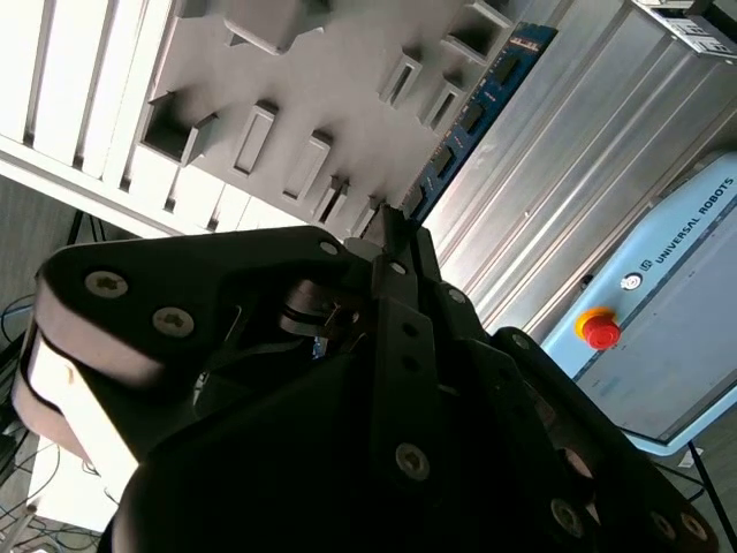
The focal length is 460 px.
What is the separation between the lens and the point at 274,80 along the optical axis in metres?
0.334

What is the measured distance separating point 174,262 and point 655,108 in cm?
38.6

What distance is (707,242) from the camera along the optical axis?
1.210 ft

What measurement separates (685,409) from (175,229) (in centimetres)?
54.4

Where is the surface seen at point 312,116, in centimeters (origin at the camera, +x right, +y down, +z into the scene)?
(-4.1, -11.9, 34.7)

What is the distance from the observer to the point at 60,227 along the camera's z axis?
1312 millimetres

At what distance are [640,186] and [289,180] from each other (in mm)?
292

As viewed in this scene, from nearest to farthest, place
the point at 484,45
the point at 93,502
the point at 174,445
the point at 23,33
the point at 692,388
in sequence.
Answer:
the point at 174,445, the point at 484,45, the point at 23,33, the point at 692,388, the point at 93,502

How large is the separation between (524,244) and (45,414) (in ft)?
1.261

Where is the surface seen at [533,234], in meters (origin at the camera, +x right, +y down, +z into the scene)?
(0.148, -0.034, 0.404)

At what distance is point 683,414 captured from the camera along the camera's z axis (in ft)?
1.569

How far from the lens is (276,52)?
0.666ft

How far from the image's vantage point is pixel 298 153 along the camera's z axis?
361mm

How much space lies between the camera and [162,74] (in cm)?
33.4

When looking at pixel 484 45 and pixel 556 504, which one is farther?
pixel 484 45

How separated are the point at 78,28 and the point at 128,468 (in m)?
0.371

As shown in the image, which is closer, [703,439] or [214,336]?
[214,336]

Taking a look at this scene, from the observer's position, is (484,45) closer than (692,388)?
Yes

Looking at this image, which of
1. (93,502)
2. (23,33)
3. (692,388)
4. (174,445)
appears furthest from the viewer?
(93,502)

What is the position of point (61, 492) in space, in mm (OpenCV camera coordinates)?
(-1161, 834, 1713)

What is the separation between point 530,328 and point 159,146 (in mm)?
369

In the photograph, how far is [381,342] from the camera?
0.090 m

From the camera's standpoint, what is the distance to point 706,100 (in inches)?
13.51
